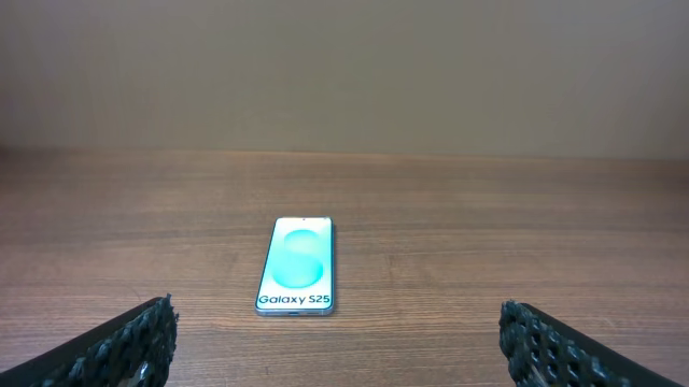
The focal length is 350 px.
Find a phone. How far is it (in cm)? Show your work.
Location: (297, 278)
Endpoints: (264, 266), (334, 266)
Span in pixels = 334 - 264 = 70 px
Physical span ≈ 7.0 cm
Depth = focal length × physical span / span in pixels = 350 × 7.0 / 70 = 35.0 cm
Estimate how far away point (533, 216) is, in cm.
46.5
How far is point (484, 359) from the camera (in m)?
0.277
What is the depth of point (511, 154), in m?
0.645
